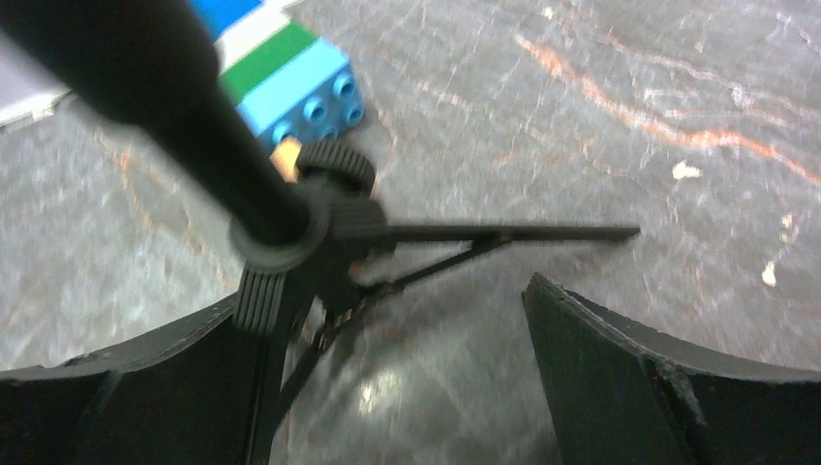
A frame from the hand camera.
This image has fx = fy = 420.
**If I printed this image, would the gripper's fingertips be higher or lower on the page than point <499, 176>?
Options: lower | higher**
lower

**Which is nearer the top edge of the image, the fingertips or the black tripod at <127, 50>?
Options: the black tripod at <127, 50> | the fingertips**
the black tripod at <127, 50>

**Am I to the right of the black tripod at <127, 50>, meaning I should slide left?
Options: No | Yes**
Yes

